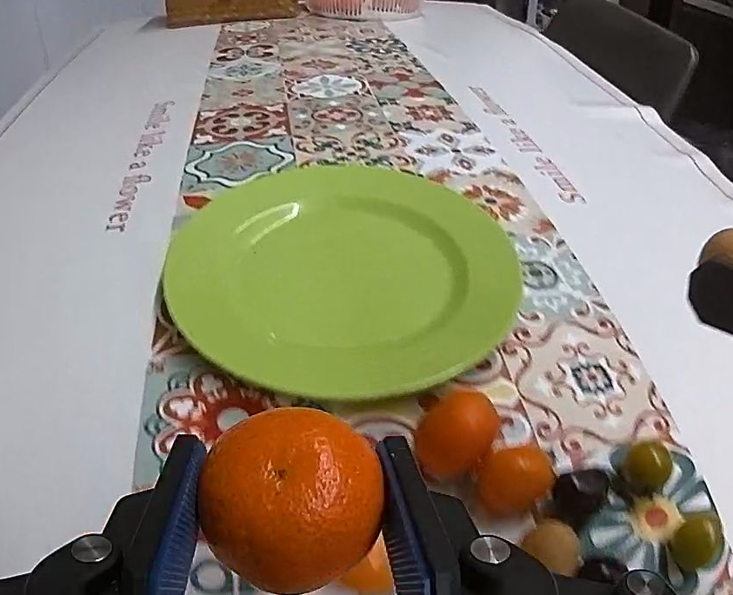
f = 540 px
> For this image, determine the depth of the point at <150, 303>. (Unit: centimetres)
31.4 centimetres
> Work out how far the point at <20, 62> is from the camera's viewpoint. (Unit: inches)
54.3 inches
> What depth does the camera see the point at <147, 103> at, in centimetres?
57.1 centimetres
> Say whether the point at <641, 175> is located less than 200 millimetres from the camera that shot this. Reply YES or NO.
NO
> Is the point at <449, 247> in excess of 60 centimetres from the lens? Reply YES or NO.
NO
